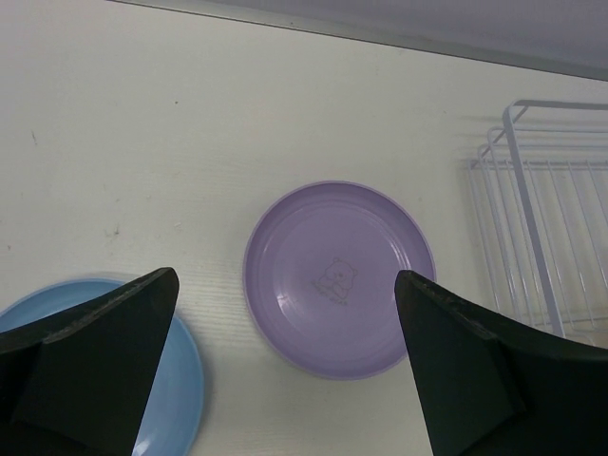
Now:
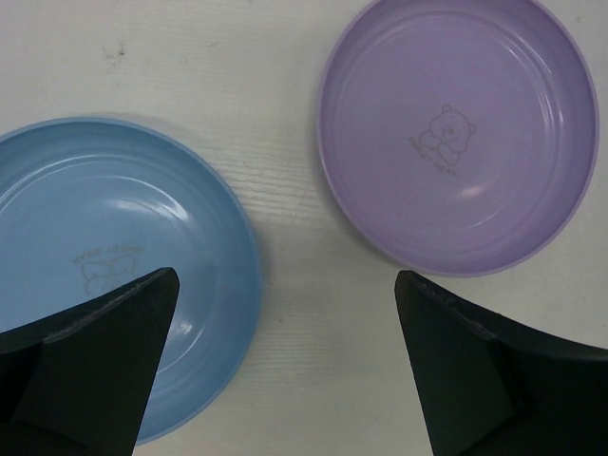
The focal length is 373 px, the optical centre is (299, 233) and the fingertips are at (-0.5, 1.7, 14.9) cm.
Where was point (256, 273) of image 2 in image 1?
[200, 383]
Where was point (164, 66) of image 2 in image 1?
[144, 240]
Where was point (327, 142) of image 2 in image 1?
[253, 287]
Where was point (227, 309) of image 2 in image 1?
[178, 414]
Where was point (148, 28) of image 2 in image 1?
[136, 216]
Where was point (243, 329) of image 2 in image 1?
[190, 429]
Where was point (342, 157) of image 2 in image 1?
[265, 296]
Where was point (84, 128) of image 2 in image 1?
[87, 285]
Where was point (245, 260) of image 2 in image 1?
[193, 374]
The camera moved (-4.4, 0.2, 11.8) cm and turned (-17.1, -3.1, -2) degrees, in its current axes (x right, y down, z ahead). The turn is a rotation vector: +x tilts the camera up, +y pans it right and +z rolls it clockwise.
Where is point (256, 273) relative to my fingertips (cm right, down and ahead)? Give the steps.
In image 1: (200, 383)
Lens distortion: small
Without the rotation = (200, 383) rotated by (17.1, 3.1, 2) degrees = (224, 260)
Parallax in x = 224 - 256 = -32 px
Pixels from centre = 224 - 299 = -75 px
Depth = (focal length * move right - pixels from centre * move ahead) / parallax = (373 * (-4.4) - (-75) * 11.8) / (-32) = (-1641.2 - (-885)) / (-32) = -756.2 / (-32) = 23.6 cm
Right of the camera = (x - centre x) * depth / focal length = (256 - 299) * 23.6 / 373 = -2.7 cm
Down from the camera = (y - centre y) * depth / focal length = (273 - 233) * 23.6 / 373 = 2.5 cm
Offset = (right, down, depth) - fingertips = (-2.7, 2.5, 23.6) - (-0.5, 1.7, 14.9) = (-2.2, 0.8, 8.7) cm
Between the fingers? no
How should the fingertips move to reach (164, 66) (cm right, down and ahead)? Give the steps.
In image 1: (144, 240)
Lens distortion: small
Without the rotation = (144, 240) rotated by (17.1, 3.1, 2) degrees = (163, 122)
Parallax in y = 122 - 66 = 56 px
Pixels from centre = 122 - 233 = -111 px
Depth = (focal length * move down - pixels from centre * move ahead) / parallax = (373 * 0.2 - (-111) * 11.8) / 56 = (74.6 - (-1309.8)) / 56 = 1384.4 / 56 = 24.7 cm
Right of the camera: about -9.0 cm
Down from the camera: about -11.2 cm
Offset = (right, down, depth) - fingertips = (-9.0, -11.2, 24.7) - (-0.5, 1.7, 14.9) = (-8.5, -12.9, 9.8) cm
Between the fingers? no
